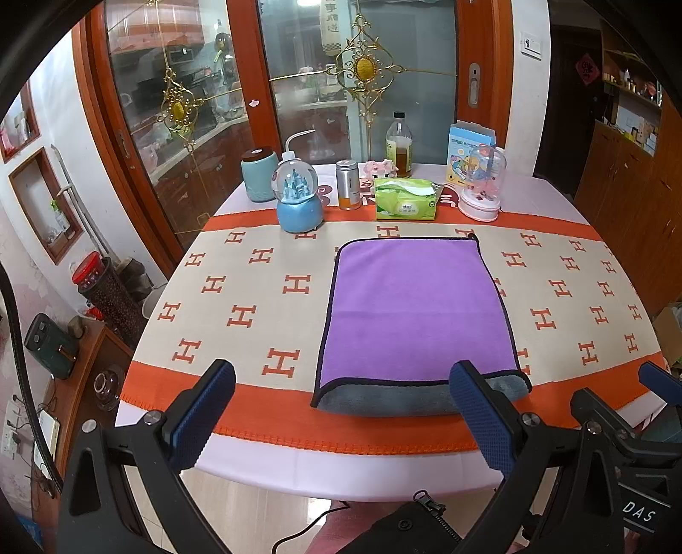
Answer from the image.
- the spot at 207,461 / the spot at 296,414 distance (mm): 146
- the spot at 275,134 / the spot at 352,407 distance (mm): 850
- the spot at 474,456 / the spot at 281,197 distance (mm): 555
- the spot at 513,392 z-depth (mm): 274
- closer to camera (the spot at 281,197 vs the spot at 474,456): spot at 474,456
- measured depth of the spot at 352,407 (mm): 295
- the spot at 275,134 observed depth (mm): 765
- range to the spot at 296,414 (mm): 309
